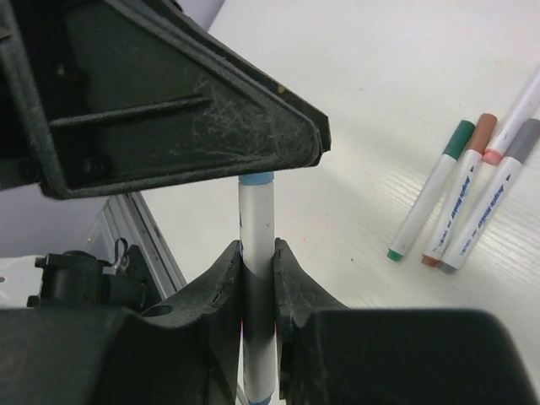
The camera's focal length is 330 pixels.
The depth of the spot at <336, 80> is 35.9 cm.
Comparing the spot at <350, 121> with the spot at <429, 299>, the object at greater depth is the spot at <350, 121>.
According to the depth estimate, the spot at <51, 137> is 10.1 cm from the camera.
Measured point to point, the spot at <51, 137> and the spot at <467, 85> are 28.6 cm apart.
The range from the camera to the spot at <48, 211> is 66.4 cm.
